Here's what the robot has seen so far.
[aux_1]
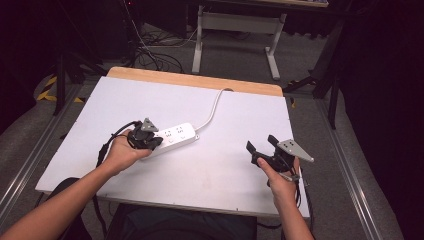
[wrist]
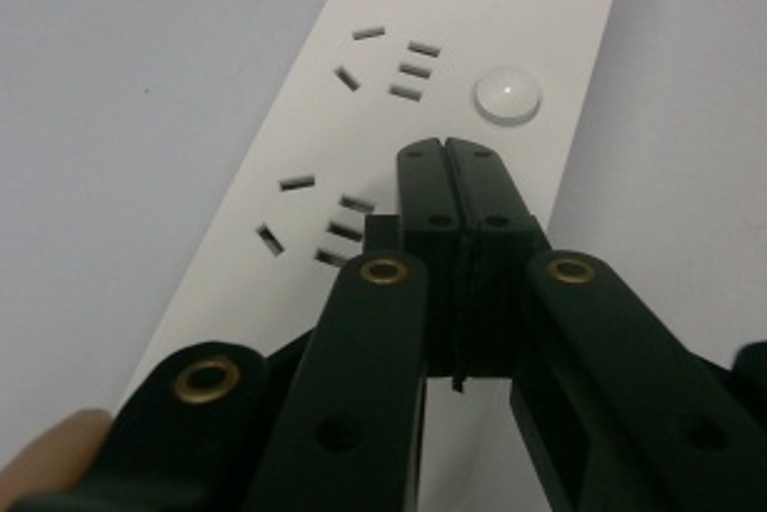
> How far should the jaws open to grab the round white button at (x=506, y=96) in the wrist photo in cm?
1.4 cm
